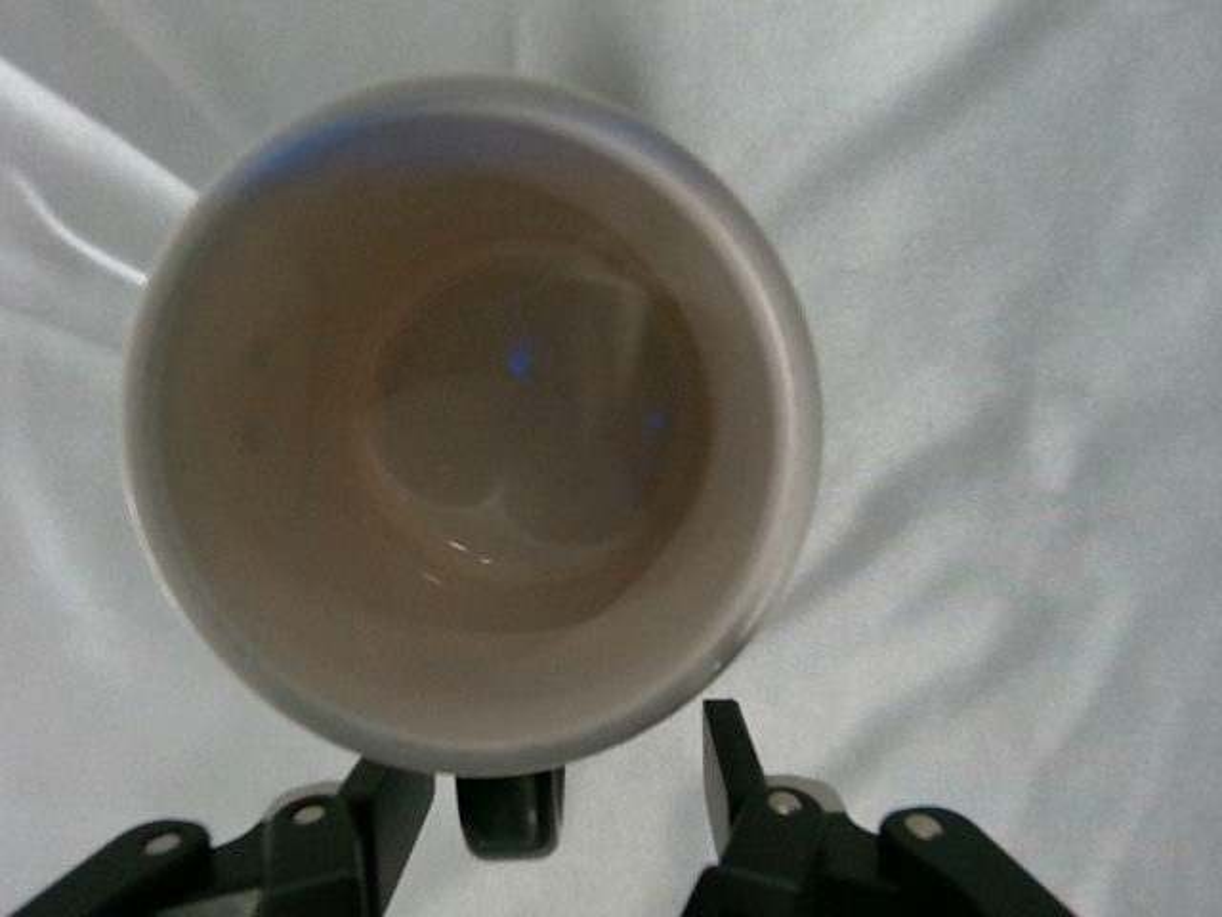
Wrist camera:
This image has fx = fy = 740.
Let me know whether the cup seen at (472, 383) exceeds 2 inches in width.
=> yes
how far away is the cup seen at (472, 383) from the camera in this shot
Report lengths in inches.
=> 7.1
